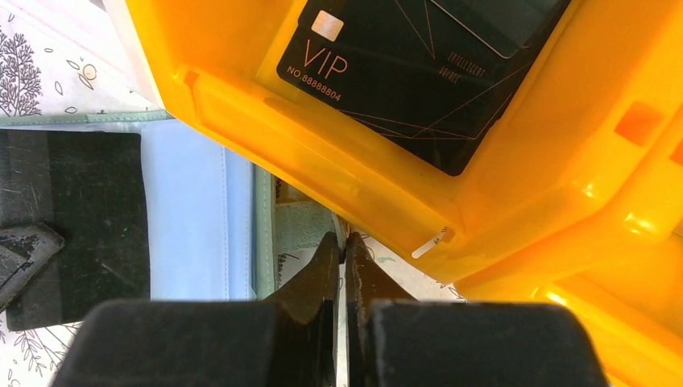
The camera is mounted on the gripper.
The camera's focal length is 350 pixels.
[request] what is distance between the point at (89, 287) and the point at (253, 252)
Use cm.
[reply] 8.4cm
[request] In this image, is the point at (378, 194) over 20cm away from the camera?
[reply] no
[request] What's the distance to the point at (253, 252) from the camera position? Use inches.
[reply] 6.1in
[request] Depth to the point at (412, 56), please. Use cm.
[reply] 13.4cm
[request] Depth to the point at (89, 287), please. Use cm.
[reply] 16.4cm
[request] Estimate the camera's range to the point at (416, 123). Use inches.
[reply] 5.4in
